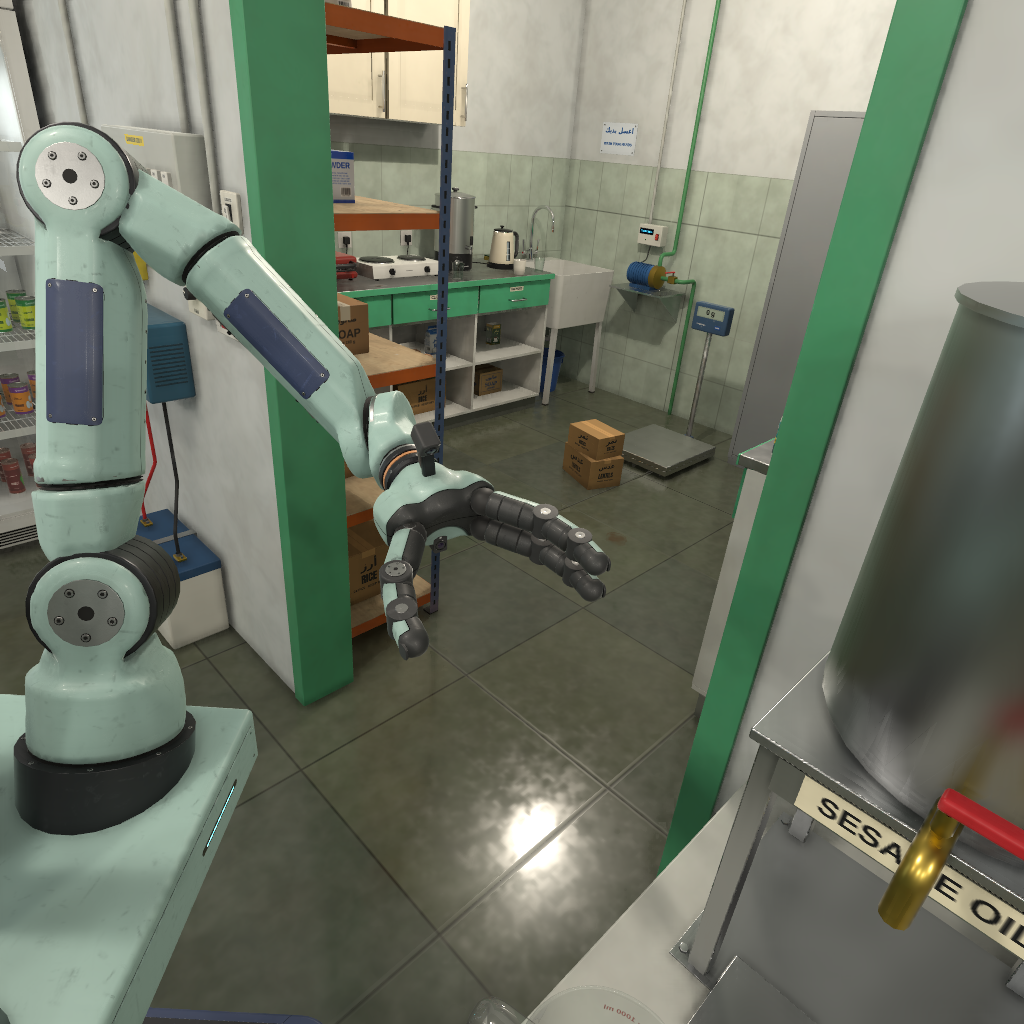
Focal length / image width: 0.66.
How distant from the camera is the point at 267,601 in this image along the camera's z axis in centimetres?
208.7

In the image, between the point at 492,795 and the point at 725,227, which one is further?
the point at 725,227

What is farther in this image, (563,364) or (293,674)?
(563,364)

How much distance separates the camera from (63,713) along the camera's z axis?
26.32 inches

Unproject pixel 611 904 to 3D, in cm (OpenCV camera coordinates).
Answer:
(23.4, 92.1, 161.7)

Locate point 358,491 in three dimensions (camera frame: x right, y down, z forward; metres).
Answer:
(-0.499, -0.067, 2.238)

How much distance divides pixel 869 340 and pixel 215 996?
1645 millimetres

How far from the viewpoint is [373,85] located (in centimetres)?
326.5

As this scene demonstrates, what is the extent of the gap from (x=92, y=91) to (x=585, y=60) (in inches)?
137.57

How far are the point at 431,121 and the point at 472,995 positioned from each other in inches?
145.72

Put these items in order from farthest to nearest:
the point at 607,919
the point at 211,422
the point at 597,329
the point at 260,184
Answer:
1. the point at 597,329
2. the point at 211,422
3. the point at 607,919
4. the point at 260,184

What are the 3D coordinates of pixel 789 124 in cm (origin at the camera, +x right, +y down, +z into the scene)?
(149.5, -208.7, 371.1)

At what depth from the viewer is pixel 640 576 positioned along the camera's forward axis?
2889 millimetres

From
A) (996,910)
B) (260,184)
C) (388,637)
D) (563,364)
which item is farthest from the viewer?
(563,364)

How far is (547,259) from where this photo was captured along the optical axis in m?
4.866

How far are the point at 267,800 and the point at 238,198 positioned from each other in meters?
1.465

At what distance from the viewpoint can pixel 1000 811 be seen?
40.2 cm

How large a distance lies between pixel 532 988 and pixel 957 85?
1.642 meters

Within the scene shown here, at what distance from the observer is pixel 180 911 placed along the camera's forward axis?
0.663 meters

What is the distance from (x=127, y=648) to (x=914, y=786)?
0.688m

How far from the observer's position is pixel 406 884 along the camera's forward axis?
5.324ft

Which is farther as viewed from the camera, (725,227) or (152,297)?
(725,227)

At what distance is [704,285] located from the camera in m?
4.320
